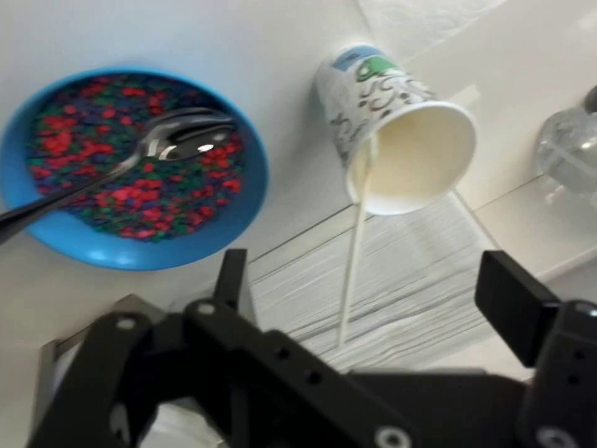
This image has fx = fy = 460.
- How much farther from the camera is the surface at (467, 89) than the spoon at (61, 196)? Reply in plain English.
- The surface at (467, 89) is farther by 100mm.
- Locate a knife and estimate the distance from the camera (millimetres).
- No knife in view, so I can't say.
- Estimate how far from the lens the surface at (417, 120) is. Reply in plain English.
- Roughly 309mm from the viewpoint.
